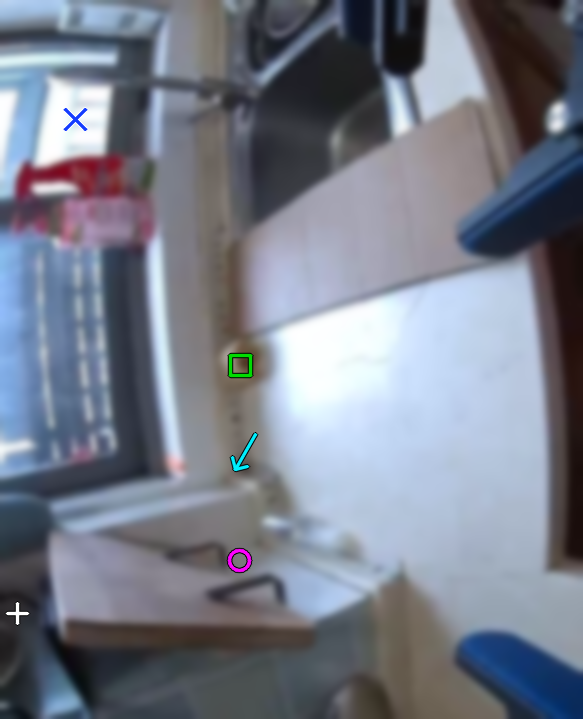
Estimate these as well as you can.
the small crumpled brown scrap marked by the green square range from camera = 0.685 m
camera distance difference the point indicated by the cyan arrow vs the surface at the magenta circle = 0.151 m
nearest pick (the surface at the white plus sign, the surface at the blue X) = the surface at the white plus sign
